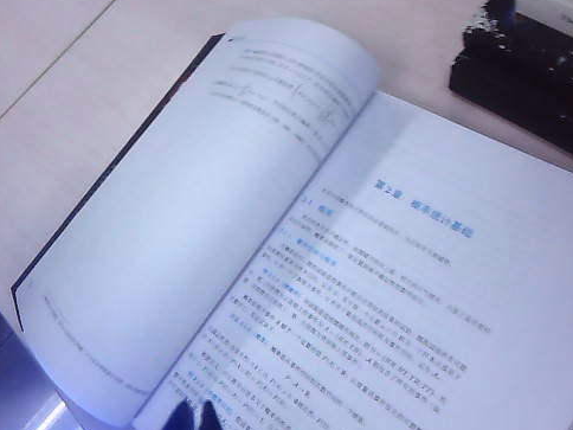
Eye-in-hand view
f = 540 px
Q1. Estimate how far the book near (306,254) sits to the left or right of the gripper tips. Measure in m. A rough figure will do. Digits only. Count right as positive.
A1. 0.04

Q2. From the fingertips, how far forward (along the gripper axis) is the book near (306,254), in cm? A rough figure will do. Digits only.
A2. 20

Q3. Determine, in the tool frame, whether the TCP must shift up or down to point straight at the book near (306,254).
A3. down

